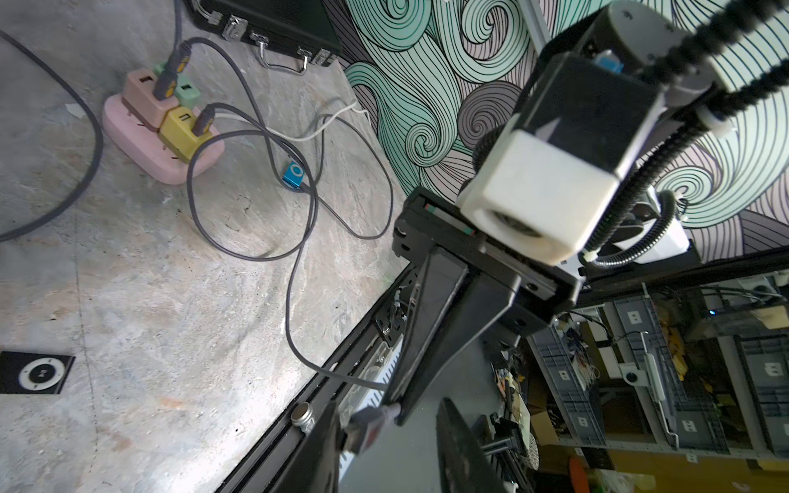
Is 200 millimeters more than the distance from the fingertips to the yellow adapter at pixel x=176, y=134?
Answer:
No
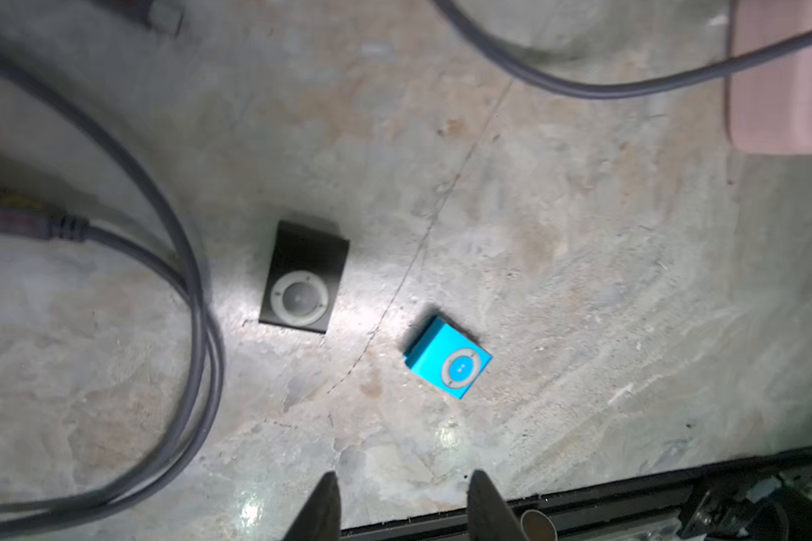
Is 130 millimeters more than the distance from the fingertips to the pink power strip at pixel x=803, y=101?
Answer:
No
